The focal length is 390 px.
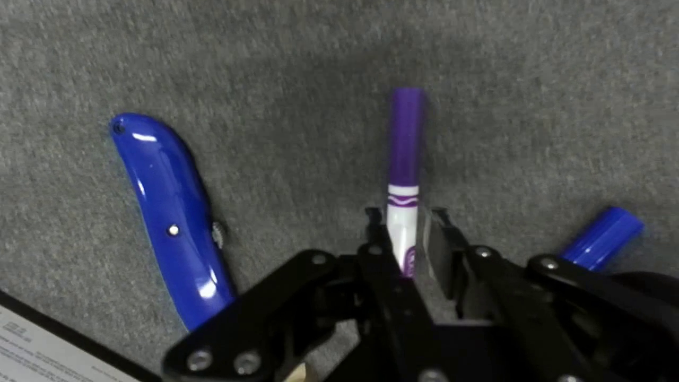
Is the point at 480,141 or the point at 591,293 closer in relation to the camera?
the point at 591,293

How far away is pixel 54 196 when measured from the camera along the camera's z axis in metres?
0.198

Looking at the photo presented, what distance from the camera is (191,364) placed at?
0.079 meters

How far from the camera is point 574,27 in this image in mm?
178

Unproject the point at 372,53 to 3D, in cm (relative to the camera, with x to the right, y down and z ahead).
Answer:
(1.5, -6.5, 18.0)

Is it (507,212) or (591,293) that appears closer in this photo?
(591,293)

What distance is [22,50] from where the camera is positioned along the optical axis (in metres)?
0.180

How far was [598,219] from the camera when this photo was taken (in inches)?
7.80

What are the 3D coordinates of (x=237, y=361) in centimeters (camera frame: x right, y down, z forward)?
(-2.2, 3.6, 8.2)

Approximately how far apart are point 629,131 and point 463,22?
0.099 meters

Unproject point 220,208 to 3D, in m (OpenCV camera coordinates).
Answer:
(-0.061, 0.008, 0.199)

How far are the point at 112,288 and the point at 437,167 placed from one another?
18.5cm

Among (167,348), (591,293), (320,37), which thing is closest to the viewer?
(591,293)

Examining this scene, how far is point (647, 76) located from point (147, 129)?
23.5 cm

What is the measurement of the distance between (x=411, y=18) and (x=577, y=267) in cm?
12.4

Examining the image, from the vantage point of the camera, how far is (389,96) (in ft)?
0.608

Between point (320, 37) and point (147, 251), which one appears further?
point (147, 251)

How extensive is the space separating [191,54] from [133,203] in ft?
0.265

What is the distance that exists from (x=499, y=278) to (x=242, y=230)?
13.5 cm

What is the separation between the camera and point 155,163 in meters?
0.181

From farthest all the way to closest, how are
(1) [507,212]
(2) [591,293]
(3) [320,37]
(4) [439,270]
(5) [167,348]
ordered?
(5) [167,348]
(1) [507,212]
(3) [320,37]
(4) [439,270]
(2) [591,293]

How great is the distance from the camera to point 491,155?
19.3 centimetres

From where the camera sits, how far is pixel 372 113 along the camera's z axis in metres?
0.187
